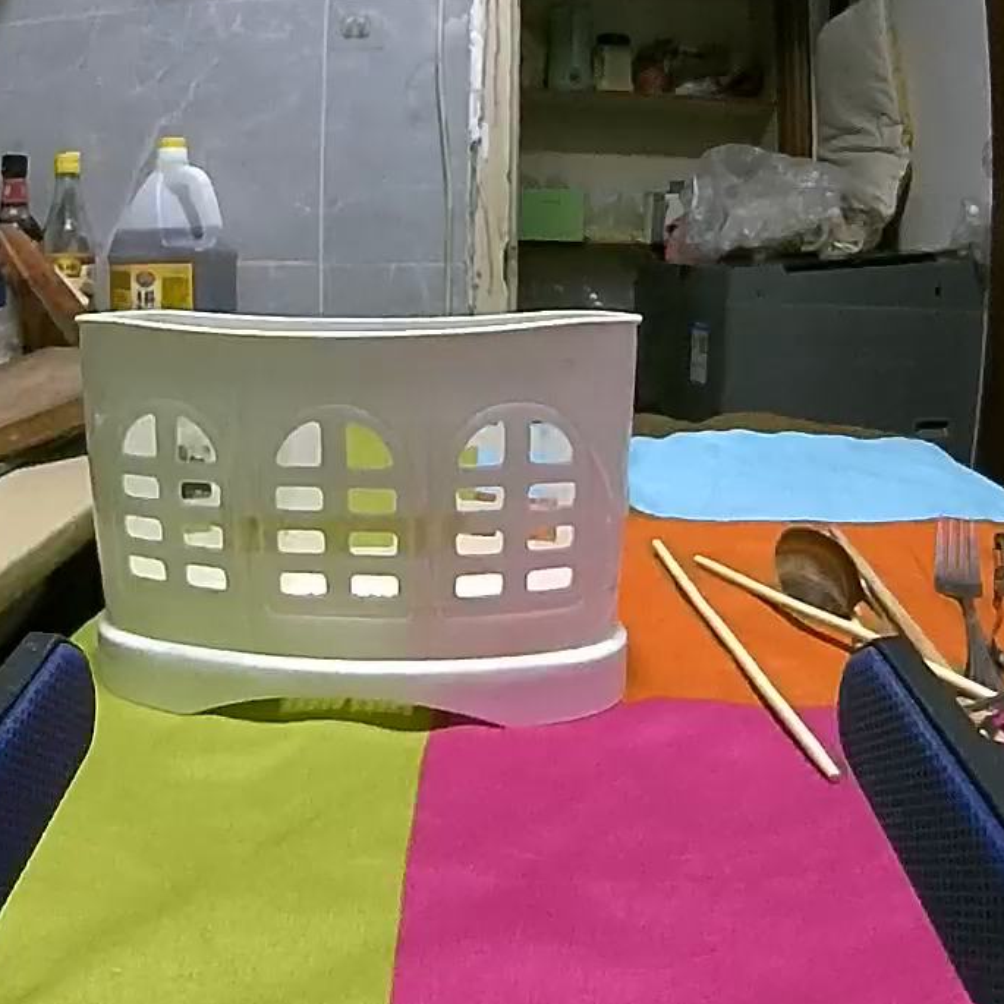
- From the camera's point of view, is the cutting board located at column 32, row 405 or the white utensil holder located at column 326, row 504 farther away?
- the cutting board
